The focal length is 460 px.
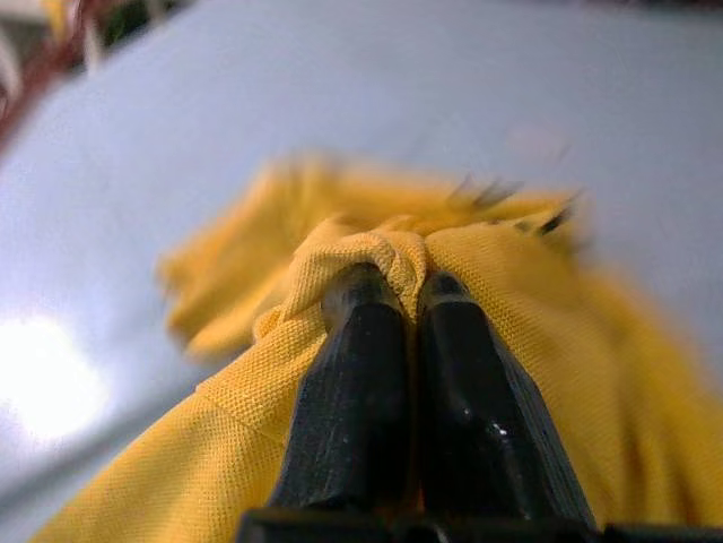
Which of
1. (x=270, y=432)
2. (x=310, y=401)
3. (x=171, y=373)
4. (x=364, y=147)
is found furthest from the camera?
(x=364, y=147)

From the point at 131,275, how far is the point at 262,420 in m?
0.188

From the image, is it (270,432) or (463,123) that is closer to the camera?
(270,432)

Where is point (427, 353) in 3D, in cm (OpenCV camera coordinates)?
(1.0, 1.3, 6.9)

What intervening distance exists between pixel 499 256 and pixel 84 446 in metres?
0.179

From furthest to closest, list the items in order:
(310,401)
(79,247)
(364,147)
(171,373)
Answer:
(364,147)
(79,247)
(171,373)
(310,401)

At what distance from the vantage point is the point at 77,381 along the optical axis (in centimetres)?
20.4

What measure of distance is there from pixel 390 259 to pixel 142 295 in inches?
7.27

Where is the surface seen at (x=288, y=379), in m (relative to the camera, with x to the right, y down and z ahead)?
(-0.015, 0.023, 0.096)

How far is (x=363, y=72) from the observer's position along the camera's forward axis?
0.427 metres

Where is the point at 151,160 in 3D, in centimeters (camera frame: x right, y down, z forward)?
(-14.6, -7.5, 32.1)

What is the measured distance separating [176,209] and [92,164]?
3.44 inches

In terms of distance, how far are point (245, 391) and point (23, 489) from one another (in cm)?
14.2

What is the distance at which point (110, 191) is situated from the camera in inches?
11.65

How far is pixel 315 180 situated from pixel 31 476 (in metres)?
0.166

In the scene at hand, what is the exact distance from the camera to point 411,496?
0.209ft

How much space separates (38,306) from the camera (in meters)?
0.233

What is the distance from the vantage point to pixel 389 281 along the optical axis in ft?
0.302

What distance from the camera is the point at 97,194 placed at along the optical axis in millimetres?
294

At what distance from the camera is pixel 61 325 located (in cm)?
22.4

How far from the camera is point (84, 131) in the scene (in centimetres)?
34.7

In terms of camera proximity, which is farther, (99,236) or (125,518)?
(99,236)
